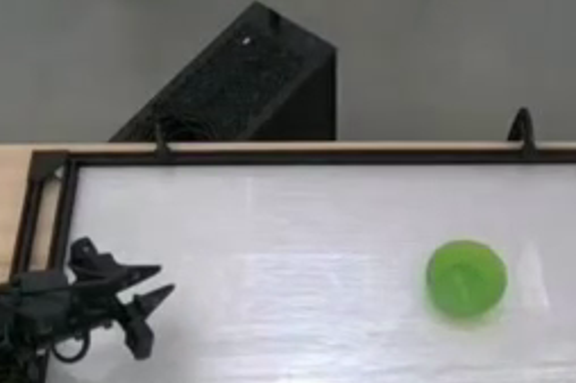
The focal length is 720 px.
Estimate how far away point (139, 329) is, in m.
0.914
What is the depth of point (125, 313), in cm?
94.0
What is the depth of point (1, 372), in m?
0.915
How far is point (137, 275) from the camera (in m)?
1.002
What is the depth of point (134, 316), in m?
0.925
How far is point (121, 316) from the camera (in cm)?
94.9
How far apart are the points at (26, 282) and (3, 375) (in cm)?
16.1
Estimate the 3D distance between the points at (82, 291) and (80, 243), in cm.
8.8
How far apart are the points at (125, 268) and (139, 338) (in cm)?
12.4
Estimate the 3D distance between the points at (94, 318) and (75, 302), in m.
0.031
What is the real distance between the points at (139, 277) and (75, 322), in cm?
12.4
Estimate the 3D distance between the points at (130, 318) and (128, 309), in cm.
2.3
